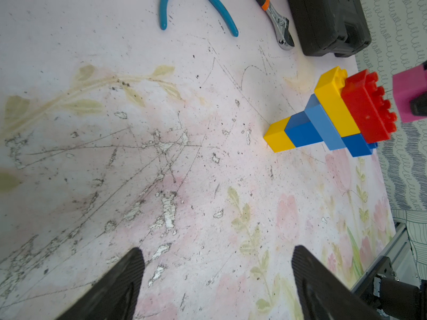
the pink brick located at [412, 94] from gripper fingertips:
0.19 metres.
